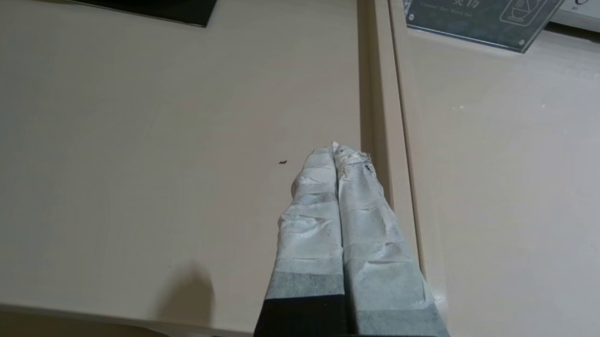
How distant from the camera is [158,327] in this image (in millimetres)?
201

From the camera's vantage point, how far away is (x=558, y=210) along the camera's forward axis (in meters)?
0.286

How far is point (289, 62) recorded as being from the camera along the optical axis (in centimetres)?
34.5

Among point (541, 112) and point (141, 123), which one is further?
point (541, 112)

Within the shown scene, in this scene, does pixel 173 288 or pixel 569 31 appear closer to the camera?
pixel 173 288

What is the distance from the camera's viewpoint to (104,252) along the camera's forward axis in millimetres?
220

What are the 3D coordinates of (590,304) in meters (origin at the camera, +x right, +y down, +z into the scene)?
(0.203, 0.095, 0.242)

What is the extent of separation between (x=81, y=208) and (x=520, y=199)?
32.8 centimetres

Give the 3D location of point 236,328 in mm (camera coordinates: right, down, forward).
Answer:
(-37, 93, 206)

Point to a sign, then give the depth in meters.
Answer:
(484, 6), 0.370 meters

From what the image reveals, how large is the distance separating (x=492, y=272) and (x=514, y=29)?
28.1 cm

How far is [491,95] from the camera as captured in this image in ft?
1.167

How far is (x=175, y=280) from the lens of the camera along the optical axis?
8.52 inches

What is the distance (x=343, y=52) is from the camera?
36.6cm

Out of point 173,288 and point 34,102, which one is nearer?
point 173,288

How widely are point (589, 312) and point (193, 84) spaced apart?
34.6cm

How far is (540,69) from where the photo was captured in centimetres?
39.2

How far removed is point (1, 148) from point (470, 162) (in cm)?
35.8
